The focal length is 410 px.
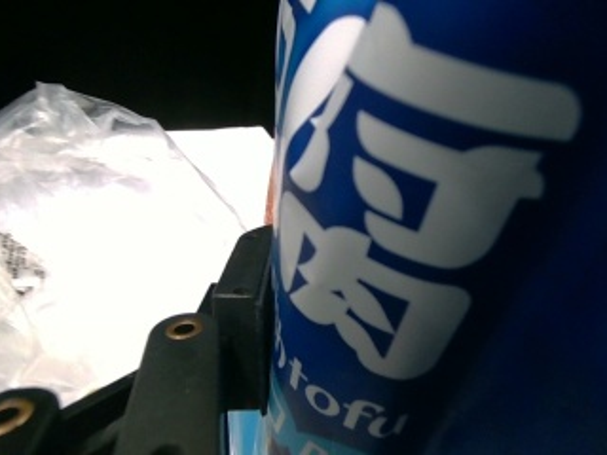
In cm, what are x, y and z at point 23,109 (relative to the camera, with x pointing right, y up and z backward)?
(-26.7, 11.3, -40.1)

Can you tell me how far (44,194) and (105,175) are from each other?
0.063 meters

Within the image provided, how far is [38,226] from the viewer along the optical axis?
0.405 m

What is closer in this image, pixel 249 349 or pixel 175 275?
pixel 249 349

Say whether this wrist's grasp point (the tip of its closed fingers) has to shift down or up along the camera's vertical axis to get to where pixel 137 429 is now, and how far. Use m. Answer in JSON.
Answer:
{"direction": "down", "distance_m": 0.019}

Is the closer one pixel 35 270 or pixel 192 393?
pixel 192 393

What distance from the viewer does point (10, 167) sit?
0.378 meters

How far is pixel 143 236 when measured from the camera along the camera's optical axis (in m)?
0.430

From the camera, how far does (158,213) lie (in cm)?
45.8

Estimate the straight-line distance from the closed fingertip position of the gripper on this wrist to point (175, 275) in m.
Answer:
0.318

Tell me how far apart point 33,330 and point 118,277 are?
113mm

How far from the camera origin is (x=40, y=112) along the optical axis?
0.404 m

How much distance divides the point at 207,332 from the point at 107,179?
1.503ft

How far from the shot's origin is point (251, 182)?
1.833 feet

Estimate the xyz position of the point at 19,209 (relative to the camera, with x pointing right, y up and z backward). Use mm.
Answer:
(-278, 18, -412)

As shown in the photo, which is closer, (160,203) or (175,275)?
(175,275)

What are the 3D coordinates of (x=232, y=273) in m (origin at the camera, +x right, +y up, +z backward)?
(-0.014, -0.009, -0.083)

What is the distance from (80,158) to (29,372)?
235 mm

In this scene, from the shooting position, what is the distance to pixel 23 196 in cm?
42.4

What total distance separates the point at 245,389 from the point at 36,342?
25.7 centimetres

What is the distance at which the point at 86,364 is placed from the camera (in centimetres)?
29.3

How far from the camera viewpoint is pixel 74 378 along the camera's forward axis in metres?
0.291

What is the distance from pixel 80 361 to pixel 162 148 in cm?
25.7

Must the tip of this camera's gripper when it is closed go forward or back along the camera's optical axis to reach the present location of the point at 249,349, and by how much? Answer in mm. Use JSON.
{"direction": "back", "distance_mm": 34}

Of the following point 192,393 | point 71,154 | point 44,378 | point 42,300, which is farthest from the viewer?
point 71,154

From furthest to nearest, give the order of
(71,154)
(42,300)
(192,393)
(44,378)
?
(71,154) → (42,300) → (44,378) → (192,393)

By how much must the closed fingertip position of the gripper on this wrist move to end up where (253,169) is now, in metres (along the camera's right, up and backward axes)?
(-0.083, 0.088, -0.472)
